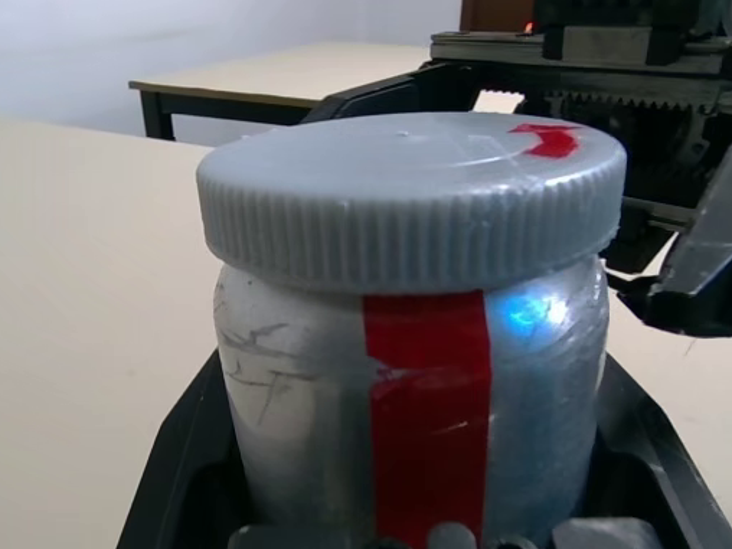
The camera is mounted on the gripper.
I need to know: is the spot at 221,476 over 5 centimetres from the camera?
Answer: yes
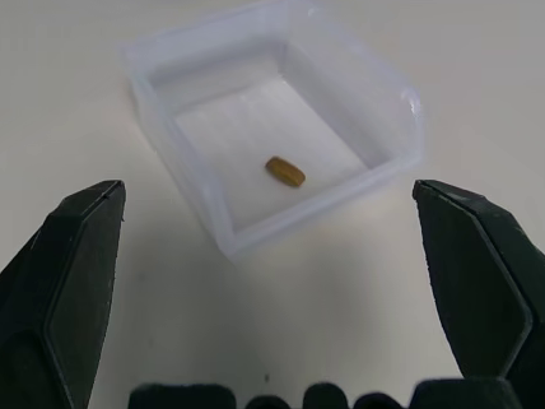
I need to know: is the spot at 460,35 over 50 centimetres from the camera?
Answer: no
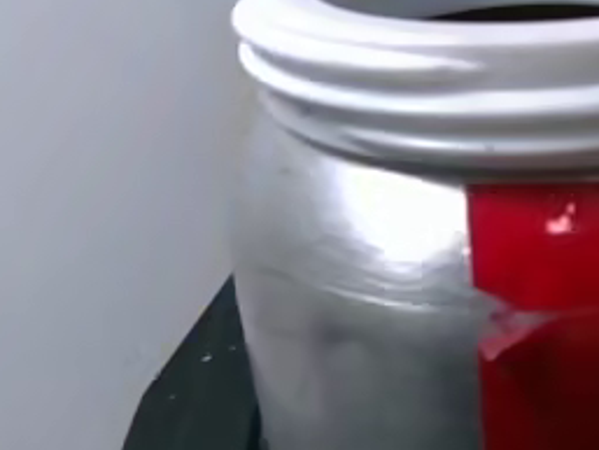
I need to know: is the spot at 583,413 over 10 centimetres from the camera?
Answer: no
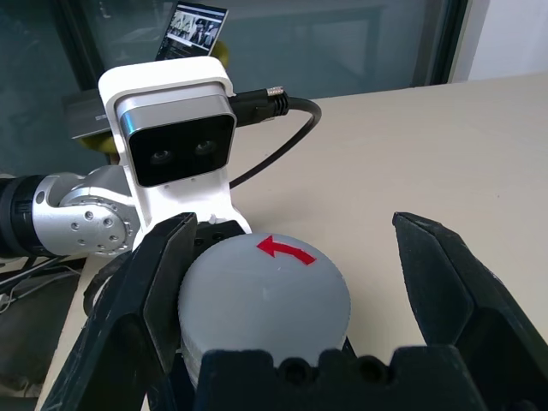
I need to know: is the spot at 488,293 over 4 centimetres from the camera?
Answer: yes
